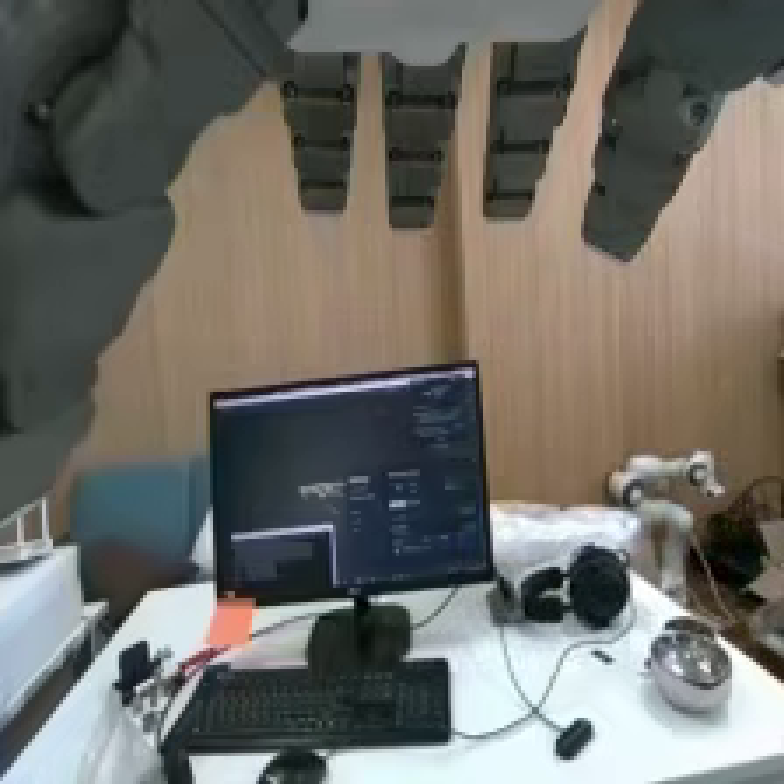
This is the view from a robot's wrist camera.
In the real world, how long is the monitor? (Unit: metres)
That's around 0.54m.
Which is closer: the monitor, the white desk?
The white desk is nearer.
